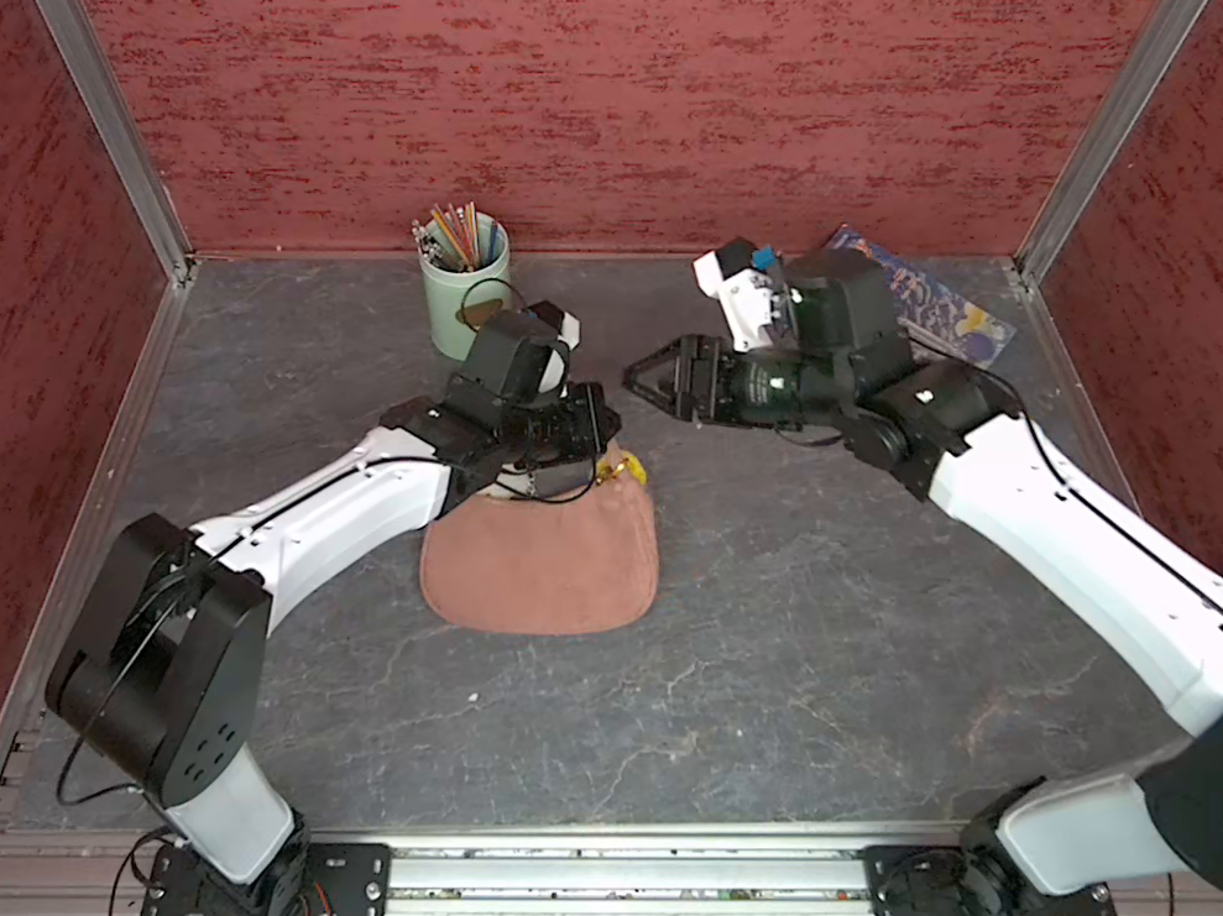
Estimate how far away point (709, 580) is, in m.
0.942
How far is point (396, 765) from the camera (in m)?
0.825
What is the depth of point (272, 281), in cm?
121.3
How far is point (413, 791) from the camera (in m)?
0.808
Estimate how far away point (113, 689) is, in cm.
46.7
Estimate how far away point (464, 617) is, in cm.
89.3
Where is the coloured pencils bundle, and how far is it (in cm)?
(463, 236), 106.0 cm
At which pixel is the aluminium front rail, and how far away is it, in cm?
(595, 895), 76.7 cm
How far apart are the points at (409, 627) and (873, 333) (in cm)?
56.2
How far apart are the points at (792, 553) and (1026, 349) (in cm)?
45.1
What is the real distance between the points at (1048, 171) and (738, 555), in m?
0.658
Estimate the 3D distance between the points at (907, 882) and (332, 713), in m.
0.529
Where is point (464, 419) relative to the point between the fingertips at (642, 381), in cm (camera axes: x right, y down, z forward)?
-14.2, 2.5, -8.3
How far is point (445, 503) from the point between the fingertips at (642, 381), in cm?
21.0
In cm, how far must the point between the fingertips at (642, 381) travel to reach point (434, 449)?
21.1
